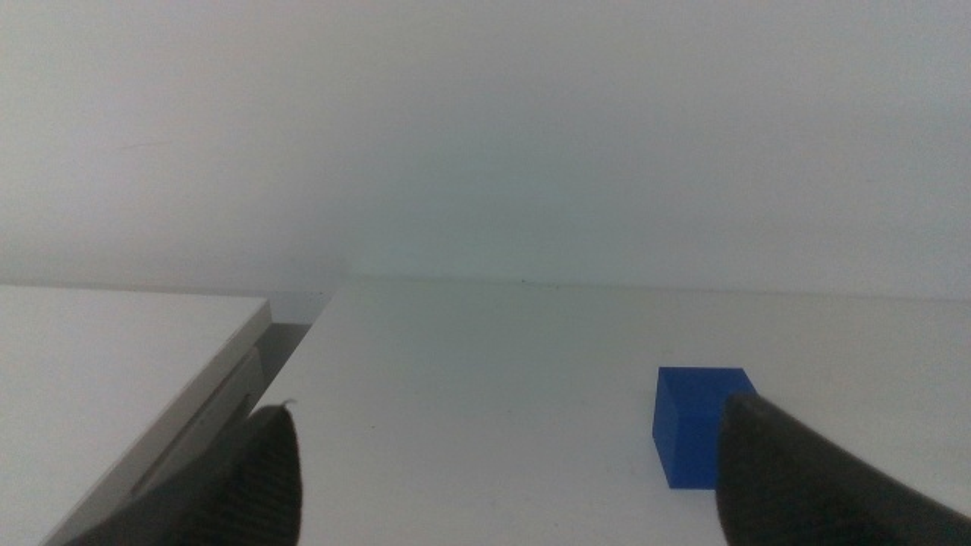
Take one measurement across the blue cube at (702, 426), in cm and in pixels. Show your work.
True span: about 7.0 cm
Endpoints: (699, 487), (705, 367)
Span in pixels = sqrt((705 - 699)^2 + (487 - 367)^2) = 120 px
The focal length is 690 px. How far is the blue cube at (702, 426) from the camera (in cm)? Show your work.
Depth = focal length * true span / span in pixels = 690 * 7.0 / 120 = 40.2 cm
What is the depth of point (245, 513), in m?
0.095
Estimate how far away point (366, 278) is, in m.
0.666
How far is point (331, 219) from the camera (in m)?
0.644
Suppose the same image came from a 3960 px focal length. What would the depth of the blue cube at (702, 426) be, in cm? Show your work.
Depth = focal length * true span / span in pixels = 3960 * 7.0 / 120 = 231.0 cm
